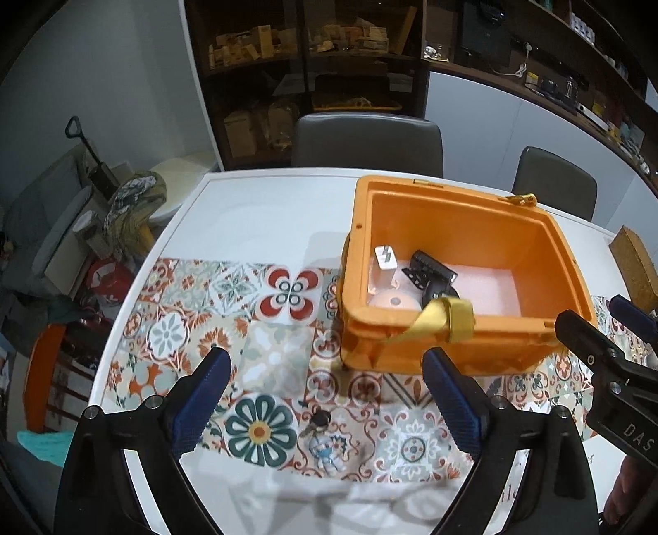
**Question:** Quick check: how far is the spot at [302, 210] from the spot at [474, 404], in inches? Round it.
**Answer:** About 18 in.

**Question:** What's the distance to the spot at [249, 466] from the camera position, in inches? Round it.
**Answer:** About 9 in.

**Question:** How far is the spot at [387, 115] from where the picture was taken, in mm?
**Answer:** About 536 mm.

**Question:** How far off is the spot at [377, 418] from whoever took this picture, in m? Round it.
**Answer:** About 0.26 m.

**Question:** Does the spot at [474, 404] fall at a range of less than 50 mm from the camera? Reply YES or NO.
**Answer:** NO.

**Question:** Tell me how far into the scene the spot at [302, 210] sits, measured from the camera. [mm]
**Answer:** About 485 mm.

